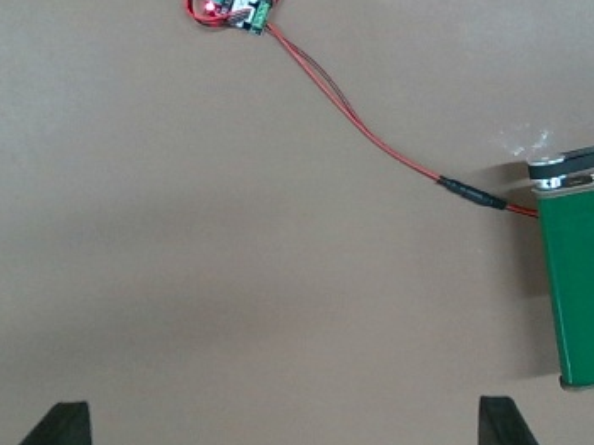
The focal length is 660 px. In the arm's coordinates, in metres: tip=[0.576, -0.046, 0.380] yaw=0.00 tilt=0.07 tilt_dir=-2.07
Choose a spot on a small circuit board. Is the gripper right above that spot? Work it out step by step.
Small circuit board: at (237, 4)
Going straight down, the gripper lands at: (333, 171)
Offset right in the picture: about -0.073 m
Offset up in the picture: about 0.138 m
Picture right, in the arm's axes = (cos(yaw), sin(yaw)) = (cos(0.00), sin(0.00)) = (1.000, 0.000)
Picture up, in the arm's axes = (-sin(yaw), cos(yaw)) = (0.000, 1.000)
Move = offset right * picture right + offset up * picture up = -0.073 * (1.000, 0.000) + 0.138 * (0.000, 1.000) = (-0.073, 0.138) m
Goal = tip + move = (0.576, -0.046) + (-0.073, 0.138) = (0.503, 0.092) m
Distance to move = sqrt((-0.073)^2 + 0.138^2) = 0.156 m
Lined up (within 0.02 m)? 0.156 >= 0.02, so no
